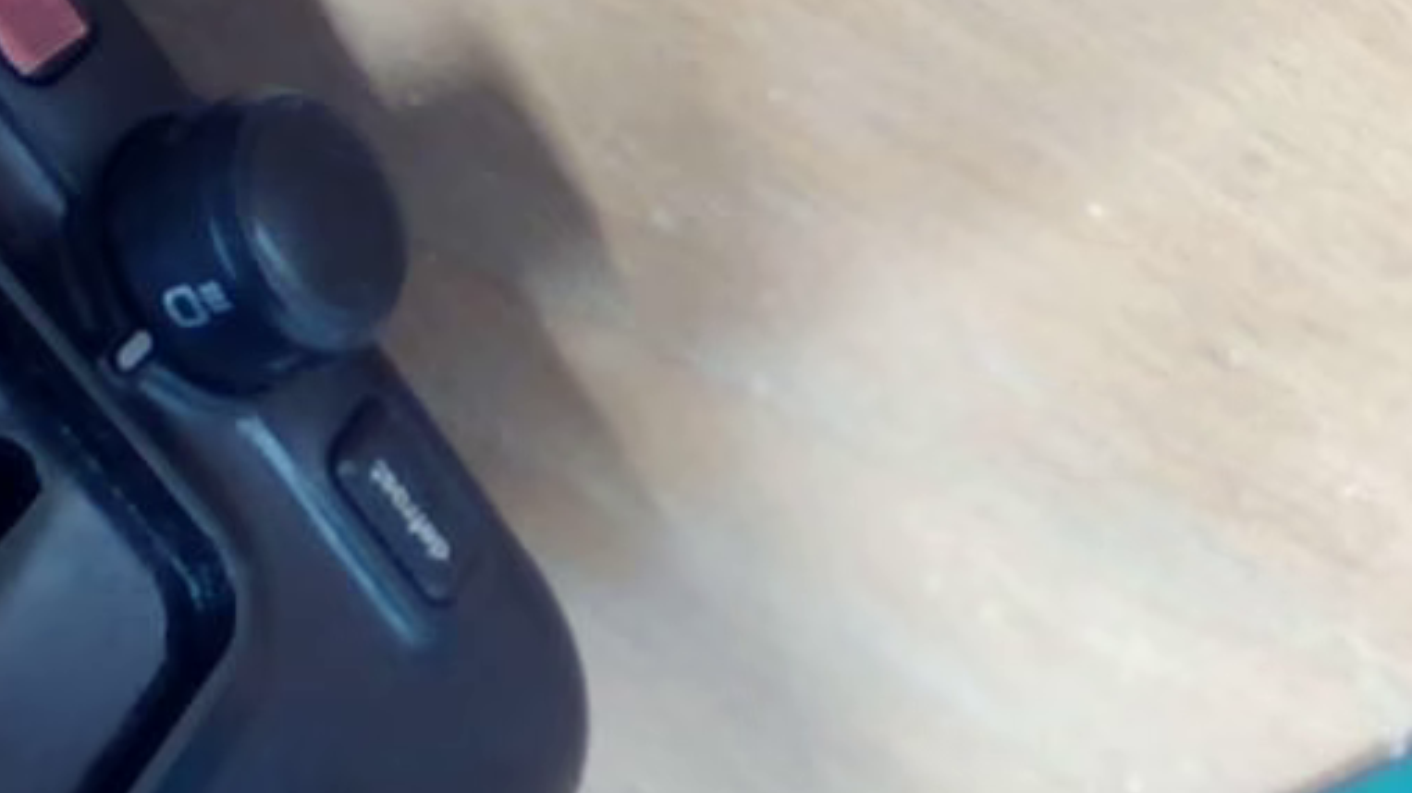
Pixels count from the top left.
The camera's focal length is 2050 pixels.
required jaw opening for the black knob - 0.038 m
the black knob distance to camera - 0.255 m
